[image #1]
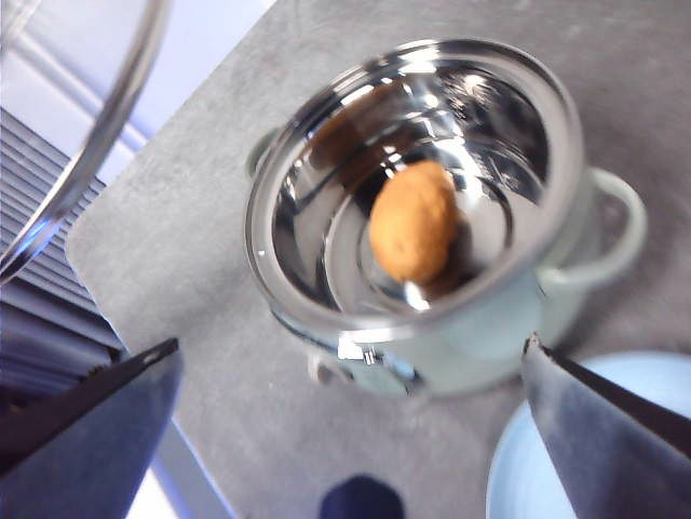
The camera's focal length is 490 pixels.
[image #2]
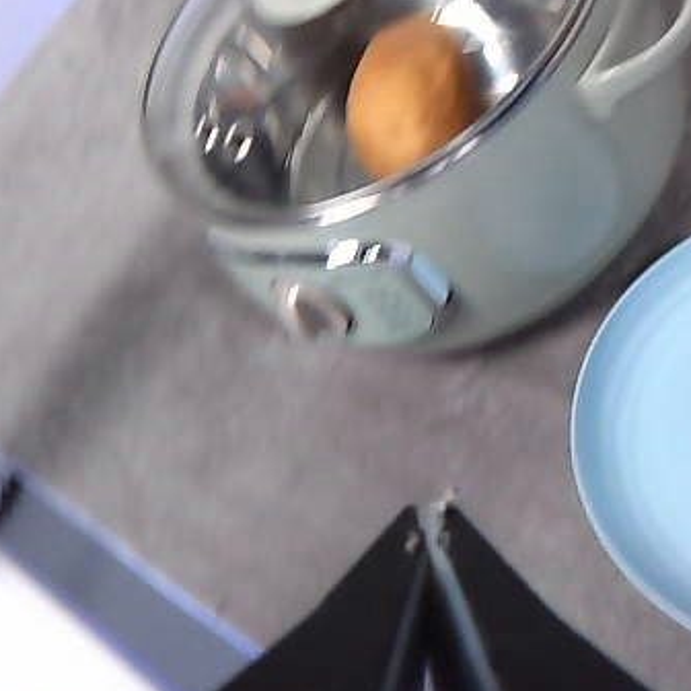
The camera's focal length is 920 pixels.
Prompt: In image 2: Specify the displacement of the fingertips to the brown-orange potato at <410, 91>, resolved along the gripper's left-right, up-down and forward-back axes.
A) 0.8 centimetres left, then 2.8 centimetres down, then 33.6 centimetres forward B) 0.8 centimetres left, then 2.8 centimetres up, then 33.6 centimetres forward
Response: B

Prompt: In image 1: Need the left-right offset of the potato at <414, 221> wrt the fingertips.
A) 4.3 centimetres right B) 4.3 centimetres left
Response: A

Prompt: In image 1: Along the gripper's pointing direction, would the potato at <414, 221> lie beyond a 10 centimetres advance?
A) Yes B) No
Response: A

